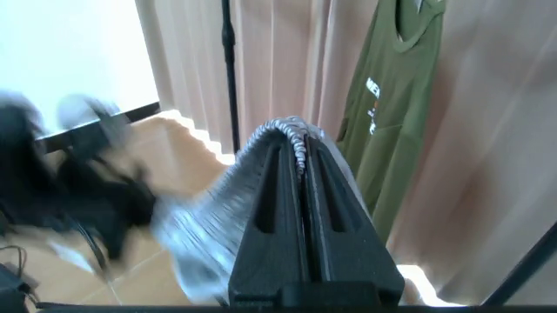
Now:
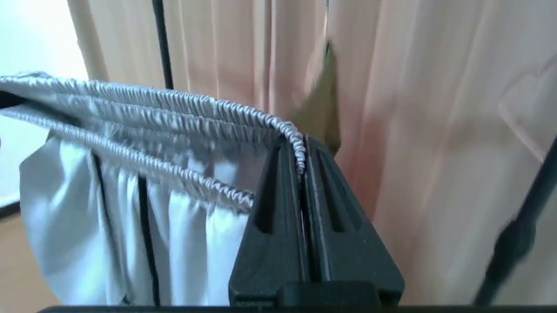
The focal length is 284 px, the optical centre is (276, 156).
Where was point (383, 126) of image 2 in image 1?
[456, 58]
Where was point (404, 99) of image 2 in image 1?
[487, 25]
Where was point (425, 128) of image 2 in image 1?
[507, 60]
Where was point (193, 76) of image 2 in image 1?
[246, 5]
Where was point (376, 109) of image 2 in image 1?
[451, 38]
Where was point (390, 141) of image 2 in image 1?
[461, 76]
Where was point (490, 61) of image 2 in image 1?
out of view
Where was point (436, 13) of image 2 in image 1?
out of view
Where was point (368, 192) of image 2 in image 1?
[427, 133]
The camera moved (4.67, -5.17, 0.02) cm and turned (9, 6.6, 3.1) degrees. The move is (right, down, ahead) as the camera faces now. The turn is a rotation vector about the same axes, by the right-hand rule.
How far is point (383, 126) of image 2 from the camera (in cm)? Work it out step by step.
Same point in image 1: (456, 58)
Lens distortion: small
With the camera's turn undone = (456, 58) rotated by (-9, -6.6, -3.1) degrees = (403, 102)
Shift in y = 102 − 126 = -24 px
Pixels from centre = 102 − 156 = -54 px
Depth = (focal length × move down − pixels from centre × move ahead) ÷ shift = (284 × (-5.17) − (-54) × 0.02) ÷ (-24) = (-1468.28 − (-1.08)) ÷ (-24) = -1467.2 ÷ (-24) = 61.1 cm
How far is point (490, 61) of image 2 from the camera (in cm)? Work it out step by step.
Same point in image 1: out of view, so can't triangulate
Depth by eye ≈ 46.4 cm
